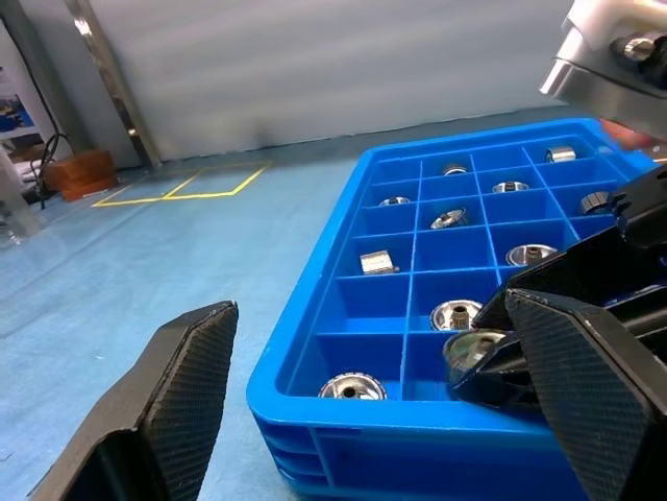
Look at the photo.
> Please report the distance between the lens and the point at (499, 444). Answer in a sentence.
Looking through the camera, the point at (499, 444) is about 13.4 centimetres away.
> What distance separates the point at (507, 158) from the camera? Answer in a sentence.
The point at (507, 158) appears at a camera distance of 39.5 centimetres.
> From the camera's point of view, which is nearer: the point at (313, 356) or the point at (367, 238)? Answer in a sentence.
Of the two, the point at (313, 356) and the point at (367, 238), the one nearest the camera is the point at (313, 356).
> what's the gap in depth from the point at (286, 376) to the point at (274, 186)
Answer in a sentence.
The distance from the camera to the point at (274, 186) minus the distance to the point at (286, 376) comes out to 40.9 centimetres.
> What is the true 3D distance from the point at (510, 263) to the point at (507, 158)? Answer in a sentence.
As the crow flies, the point at (510, 263) to the point at (507, 158) is 17.0 centimetres.
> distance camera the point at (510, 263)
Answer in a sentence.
The camera sees the point at (510, 263) at a depth of 26.6 centimetres.
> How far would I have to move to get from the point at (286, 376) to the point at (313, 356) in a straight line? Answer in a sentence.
The 3D distance between the point at (286, 376) and the point at (313, 356) comes to 2.8 centimetres.
